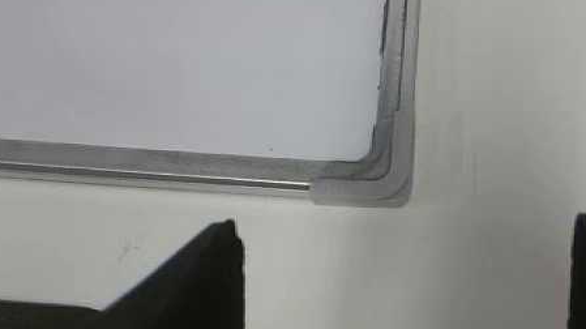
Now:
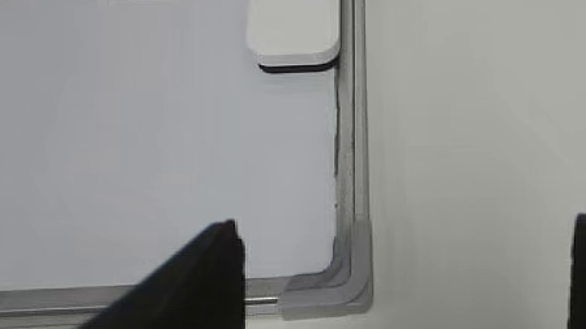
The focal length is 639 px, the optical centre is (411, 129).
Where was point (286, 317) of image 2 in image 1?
[317, 203]
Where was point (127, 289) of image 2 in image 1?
[150, 153]
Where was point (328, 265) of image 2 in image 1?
[365, 155]
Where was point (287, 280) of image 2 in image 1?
[321, 165]
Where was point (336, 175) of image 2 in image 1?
[381, 52]
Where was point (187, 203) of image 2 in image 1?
[216, 64]
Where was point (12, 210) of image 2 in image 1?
[27, 50]
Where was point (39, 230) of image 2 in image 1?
[57, 76]
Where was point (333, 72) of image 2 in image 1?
out of view
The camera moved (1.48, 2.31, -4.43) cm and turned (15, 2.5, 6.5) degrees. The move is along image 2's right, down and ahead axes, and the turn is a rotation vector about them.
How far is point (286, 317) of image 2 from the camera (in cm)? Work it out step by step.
In image 1: (317, 203)
Lens distortion: small
With the camera's turn undone = (317, 203) rotated by (-15, -2.5, -6.5) degrees = (300, 396)
Disparity in y = 396 - 317 = 79 px
Pixels from centre = 396 - 129 = 267 px
Depth = (focal length × move down - pixels from centre × move ahead) / disparity = (639 × 2.31 - 267 × (-4.43)) / 79 = (1476.09 - (-1182.81)) / 79 = 2658.9 / 79 = 33.7 cm
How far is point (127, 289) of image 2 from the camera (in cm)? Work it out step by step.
In image 1: (150, 153)
Lens distortion: small
With the camera's turn undone = (150, 153) rotated by (-15, -2.5, -6.5) degrees = (117, 362)
Disparity in y = 362 - 289 = 73 px
Pixels from centre = 362 - 129 = 233 px
Depth = (focal length × move down - pixels from centre × move ahead) / disparity = (639 × 2.31 - 233 × (-4.43)) / 73 = (1476.09 - (-1032.19)) / 73 = 2508.28 / 73 = 34.4 cm
